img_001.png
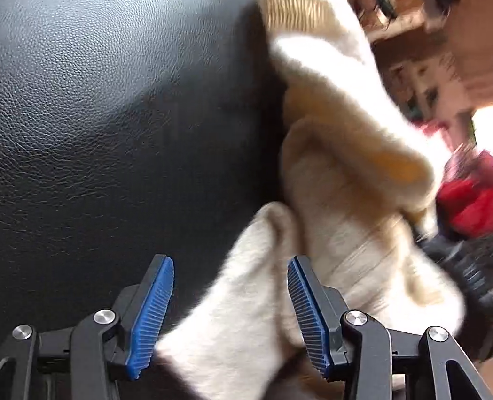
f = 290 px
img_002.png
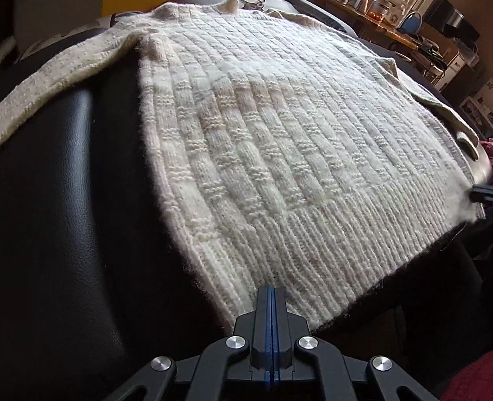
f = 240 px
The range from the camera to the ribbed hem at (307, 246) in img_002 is 0.127m.
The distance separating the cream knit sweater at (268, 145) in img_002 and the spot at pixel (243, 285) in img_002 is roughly 0.092m.
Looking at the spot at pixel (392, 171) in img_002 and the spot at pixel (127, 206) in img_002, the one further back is the spot at pixel (392, 171) in img_002.
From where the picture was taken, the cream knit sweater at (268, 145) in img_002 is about 0.158m away.
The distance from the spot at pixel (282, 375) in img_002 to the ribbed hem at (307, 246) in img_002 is 0.076m.
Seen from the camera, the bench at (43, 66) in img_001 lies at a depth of 0.097m.
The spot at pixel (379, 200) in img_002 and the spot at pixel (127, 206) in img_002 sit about 0.174m from each other.
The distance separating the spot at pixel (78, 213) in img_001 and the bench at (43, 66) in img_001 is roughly 0.070m.
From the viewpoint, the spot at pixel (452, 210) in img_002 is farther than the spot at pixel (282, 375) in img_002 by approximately 0.110m.
